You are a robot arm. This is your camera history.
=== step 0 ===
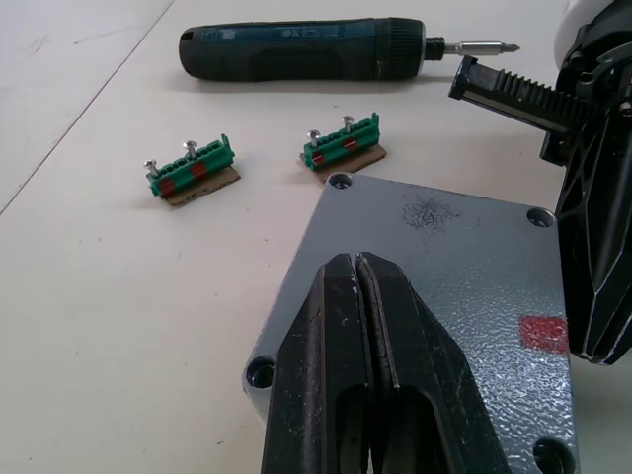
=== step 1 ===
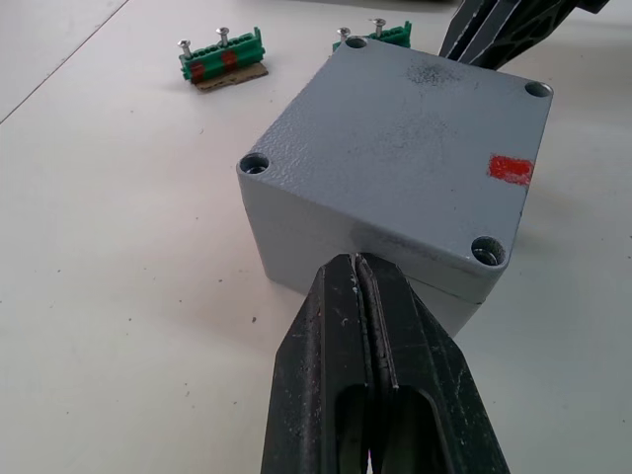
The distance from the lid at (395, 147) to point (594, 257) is 106 millimetres.
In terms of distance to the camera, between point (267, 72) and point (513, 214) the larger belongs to point (267, 72).
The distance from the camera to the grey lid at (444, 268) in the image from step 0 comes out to 107 millimetres.
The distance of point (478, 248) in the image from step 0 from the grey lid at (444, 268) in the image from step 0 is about 12 millimetres.
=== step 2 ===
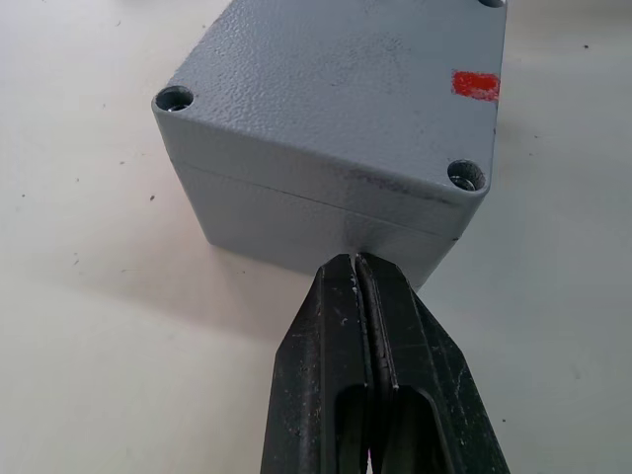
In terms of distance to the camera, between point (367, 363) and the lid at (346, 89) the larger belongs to the lid at (346, 89).
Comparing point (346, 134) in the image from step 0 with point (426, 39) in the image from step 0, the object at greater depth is point (426, 39) in the image from step 0.
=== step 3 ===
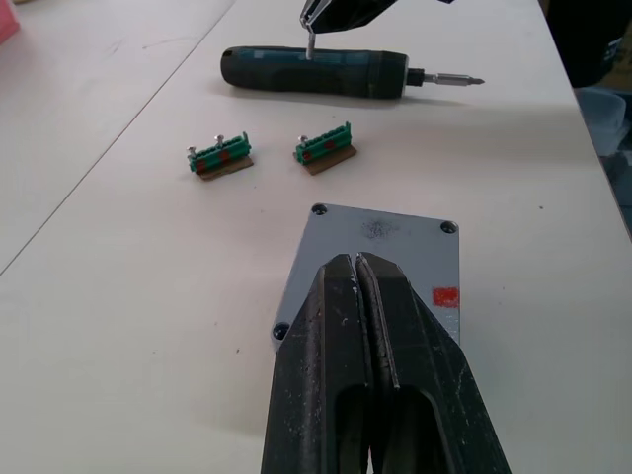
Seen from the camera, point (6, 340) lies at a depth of 218 millimetres.
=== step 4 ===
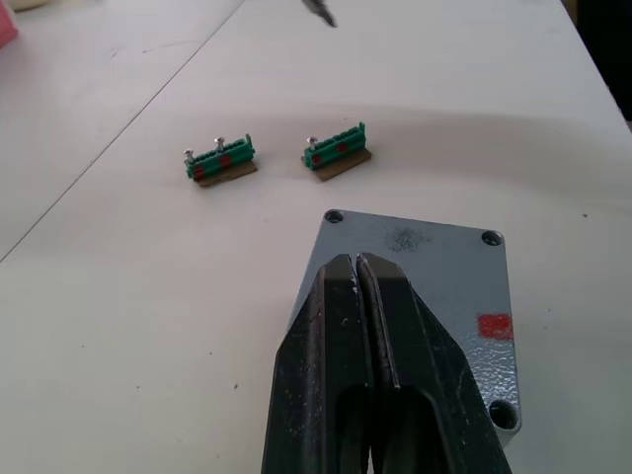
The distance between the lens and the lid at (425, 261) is 140 millimetres.
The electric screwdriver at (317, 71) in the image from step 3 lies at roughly 336 millimetres from the camera.
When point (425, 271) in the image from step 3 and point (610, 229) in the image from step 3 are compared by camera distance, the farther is point (610, 229) in the image from step 3.
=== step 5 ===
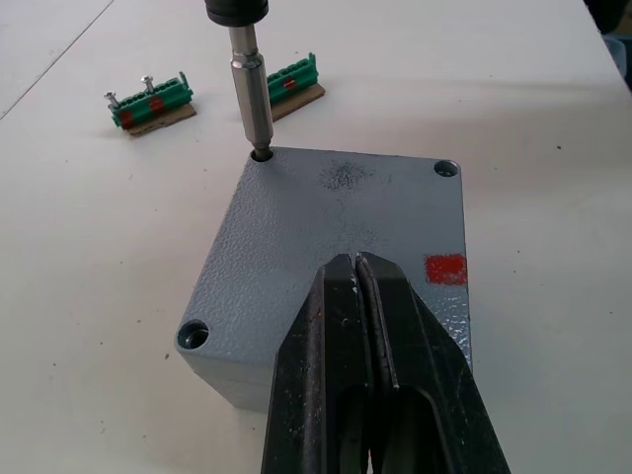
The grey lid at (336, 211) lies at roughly 118 millimetres from the camera.
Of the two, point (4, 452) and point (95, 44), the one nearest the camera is point (4, 452).
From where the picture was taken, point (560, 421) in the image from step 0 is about 82 millimetres away.
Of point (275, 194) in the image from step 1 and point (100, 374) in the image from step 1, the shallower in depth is point (275, 194) in the image from step 1.
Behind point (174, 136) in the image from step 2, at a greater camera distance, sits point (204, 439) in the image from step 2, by 22 millimetres.
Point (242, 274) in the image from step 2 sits 126 millimetres from the camera.
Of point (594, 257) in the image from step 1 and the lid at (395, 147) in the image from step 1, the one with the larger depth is point (594, 257) in the image from step 1.
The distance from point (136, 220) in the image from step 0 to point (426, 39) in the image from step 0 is 217 millimetres.
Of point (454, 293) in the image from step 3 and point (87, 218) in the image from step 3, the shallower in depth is point (454, 293) in the image from step 3.
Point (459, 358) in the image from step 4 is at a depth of 63 millimetres.
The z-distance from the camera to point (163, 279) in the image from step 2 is 124 millimetres.
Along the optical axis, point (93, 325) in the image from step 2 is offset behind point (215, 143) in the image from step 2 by 38 millimetres.
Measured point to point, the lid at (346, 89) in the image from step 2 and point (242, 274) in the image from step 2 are 69 millimetres apart.
